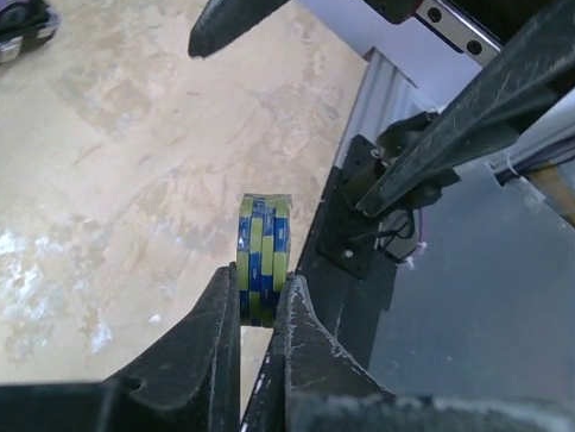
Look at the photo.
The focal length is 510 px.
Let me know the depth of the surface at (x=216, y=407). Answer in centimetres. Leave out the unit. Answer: 6
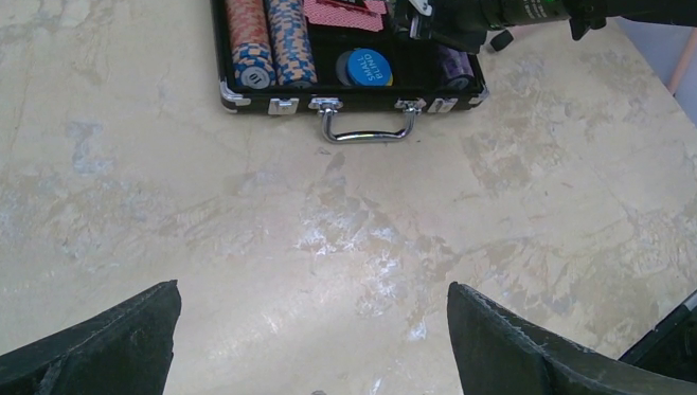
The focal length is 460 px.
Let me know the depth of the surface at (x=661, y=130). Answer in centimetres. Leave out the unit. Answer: 65
